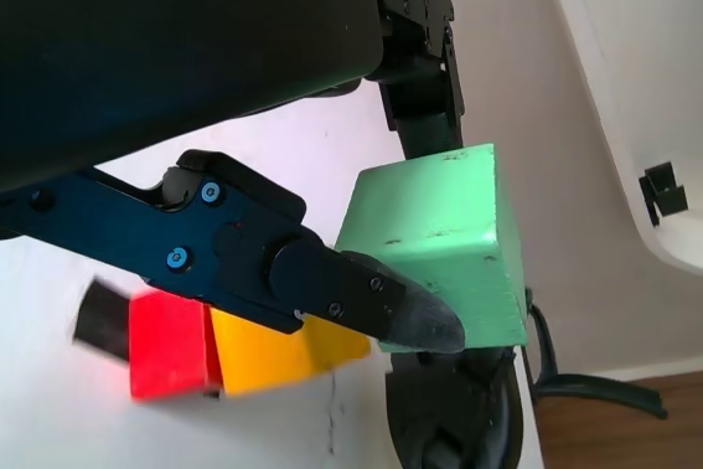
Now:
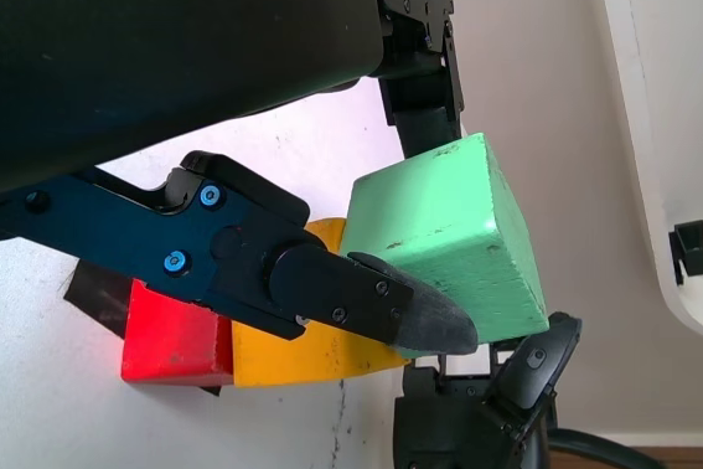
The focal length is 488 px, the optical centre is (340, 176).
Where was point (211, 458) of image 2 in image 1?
[218, 452]
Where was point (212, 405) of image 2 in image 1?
[214, 410]
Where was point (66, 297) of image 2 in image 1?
[74, 334]
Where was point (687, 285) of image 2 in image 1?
[663, 225]
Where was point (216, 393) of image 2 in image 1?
[217, 398]
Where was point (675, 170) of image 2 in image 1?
[638, 119]
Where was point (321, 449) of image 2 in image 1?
[319, 430]
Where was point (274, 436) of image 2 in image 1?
[274, 425]
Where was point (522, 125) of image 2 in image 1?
[487, 96]
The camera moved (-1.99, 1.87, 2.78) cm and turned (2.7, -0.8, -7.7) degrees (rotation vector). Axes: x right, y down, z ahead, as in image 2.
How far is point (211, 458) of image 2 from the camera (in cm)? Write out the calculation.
Match in image 1: (218, 452)
Lens distortion: small
With the camera's turn undone = (218, 452) rotated by (-2.7, 0.8, 7.7) degrees = (184, 463)
Shift in x = 184 − 211 = -27 px
Pixels from centre = 184 − 340 = -156 px
Depth = (focal length × move right − pixels from centre × move ahead) / shift = (488 × (-1.99) − (-156) × 2.78) / (-27) = (-971.12 − (-433.68)) / (-27) = -537.44 / (-27) = 19.9 cm
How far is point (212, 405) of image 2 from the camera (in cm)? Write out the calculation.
Match in image 1: (214, 410)
Lens distortion: small
With the camera's turn undone = (214, 410) rotated by (-2.7, 0.8, 7.7) degrees = (186, 419)
Shift in x = 186 − 212 = -26 px
Pixels from centre = 186 − 340 = -154 px
Depth = (focal length × move right − pixels from centre × move ahead) / shift = (488 × (-1.99) − (-154) × 2.78) / (-26) = (-971.12 − (-428.12)) / (-26) = -543 / (-26) = 20.9 cm
